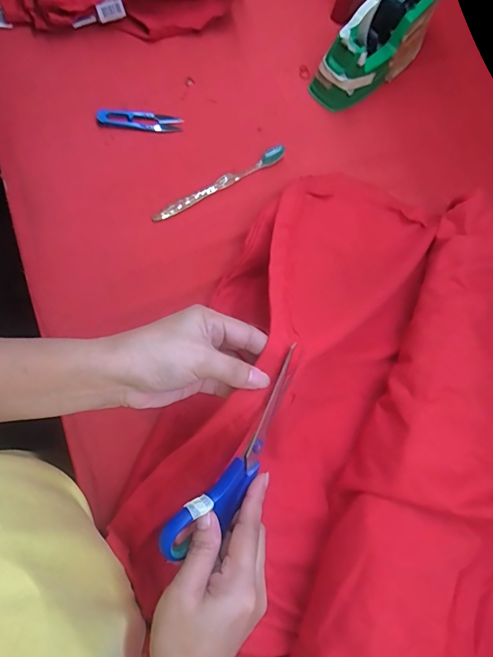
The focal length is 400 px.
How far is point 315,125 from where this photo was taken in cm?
54.2

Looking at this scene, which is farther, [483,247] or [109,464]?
[483,247]

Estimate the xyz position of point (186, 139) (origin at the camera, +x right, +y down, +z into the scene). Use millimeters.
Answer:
(-79, -235, 502)

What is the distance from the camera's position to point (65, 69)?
0.504 metres

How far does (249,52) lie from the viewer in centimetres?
53.9

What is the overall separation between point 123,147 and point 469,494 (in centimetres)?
51.0

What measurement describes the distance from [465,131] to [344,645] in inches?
23.71

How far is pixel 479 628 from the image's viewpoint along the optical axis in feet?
1.131

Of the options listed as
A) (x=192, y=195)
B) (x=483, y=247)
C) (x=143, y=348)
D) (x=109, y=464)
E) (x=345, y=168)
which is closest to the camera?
(x=143, y=348)

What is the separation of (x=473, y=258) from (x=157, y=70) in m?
0.440

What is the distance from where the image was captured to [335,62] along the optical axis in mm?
502

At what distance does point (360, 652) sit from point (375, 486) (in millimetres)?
124

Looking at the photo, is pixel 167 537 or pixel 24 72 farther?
pixel 24 72

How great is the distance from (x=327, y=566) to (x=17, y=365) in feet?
1.021

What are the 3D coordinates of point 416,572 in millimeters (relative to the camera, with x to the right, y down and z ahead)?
(129, 191, 318)

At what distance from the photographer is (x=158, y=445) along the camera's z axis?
0.384m

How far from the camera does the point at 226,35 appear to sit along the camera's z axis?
54.2 centimetres

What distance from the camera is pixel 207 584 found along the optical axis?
25.0 cm

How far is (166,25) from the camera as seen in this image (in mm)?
531

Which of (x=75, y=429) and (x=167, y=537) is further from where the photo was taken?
(x=75, y=429)

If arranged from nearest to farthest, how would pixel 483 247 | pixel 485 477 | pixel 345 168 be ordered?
pixel 485 477 → pixel 483 247 → pixel 345 168

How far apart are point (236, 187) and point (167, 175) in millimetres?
84

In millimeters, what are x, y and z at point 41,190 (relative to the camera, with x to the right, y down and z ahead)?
(-243, -162, 448)
